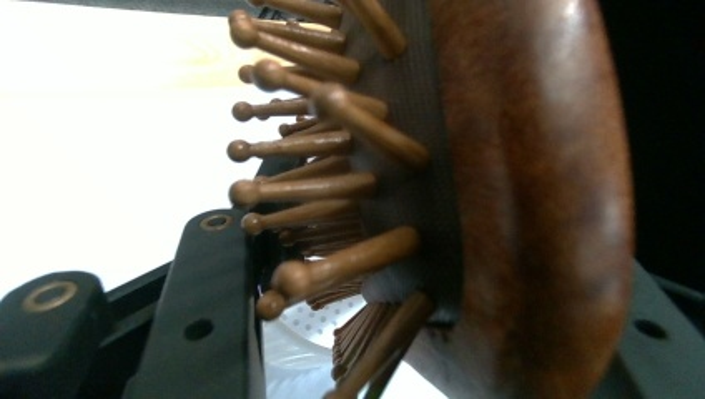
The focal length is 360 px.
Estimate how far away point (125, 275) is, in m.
0.188
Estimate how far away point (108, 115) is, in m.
0.224
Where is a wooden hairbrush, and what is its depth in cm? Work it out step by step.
Position in the image: (451, 211)
Opposite edges: (231, 198), (631, 198)
Apparent span = 631 − 231 = 400 px
Physical span ≈ 6.6 cm
Depth = focal length × physical span ÷ apparent span = 360 × 6.6 ÷ 400 = 5.9 cm
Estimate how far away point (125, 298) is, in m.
0.076
